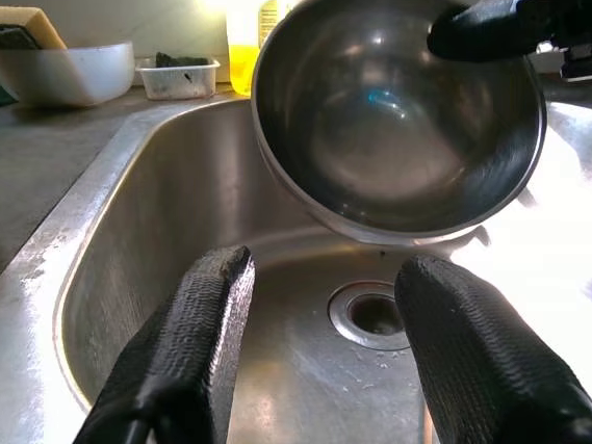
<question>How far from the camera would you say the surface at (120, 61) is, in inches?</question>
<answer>Approximately 17.4 inches</answer>
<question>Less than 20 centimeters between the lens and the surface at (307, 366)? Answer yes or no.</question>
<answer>No</answer>
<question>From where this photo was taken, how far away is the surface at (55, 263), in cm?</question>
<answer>Approximately 17.8 centimeters</answer>
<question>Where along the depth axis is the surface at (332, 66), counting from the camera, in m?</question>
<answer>Approximately 0.255 meters</answer>
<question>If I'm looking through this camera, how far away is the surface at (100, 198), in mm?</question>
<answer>Approximately 240 millimeters</answer>
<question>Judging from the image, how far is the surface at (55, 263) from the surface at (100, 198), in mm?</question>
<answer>Approximately 69 millimeters</answer>
